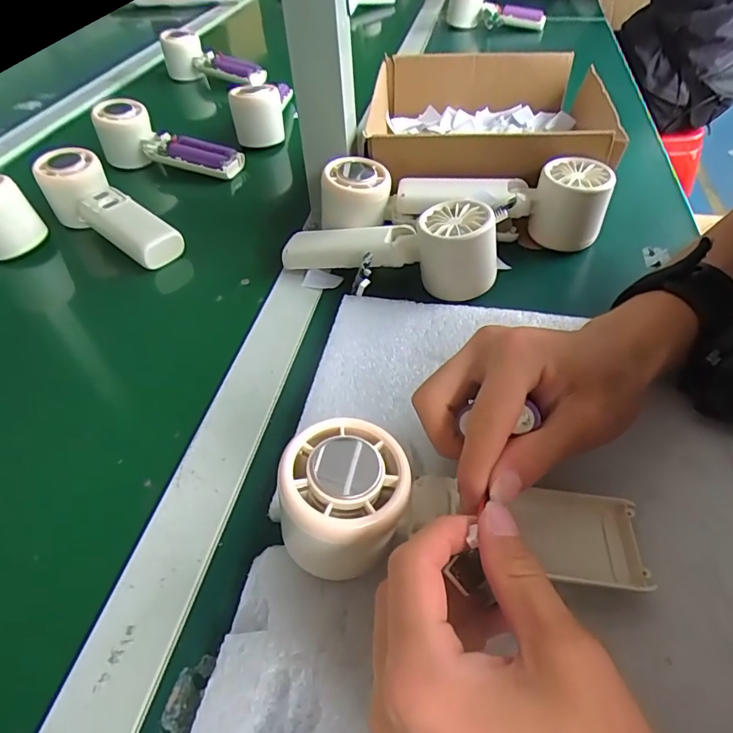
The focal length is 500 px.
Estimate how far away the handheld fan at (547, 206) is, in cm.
40.6
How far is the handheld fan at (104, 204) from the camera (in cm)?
45.8
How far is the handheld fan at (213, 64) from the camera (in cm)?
75.1
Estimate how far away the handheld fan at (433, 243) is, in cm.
37.0
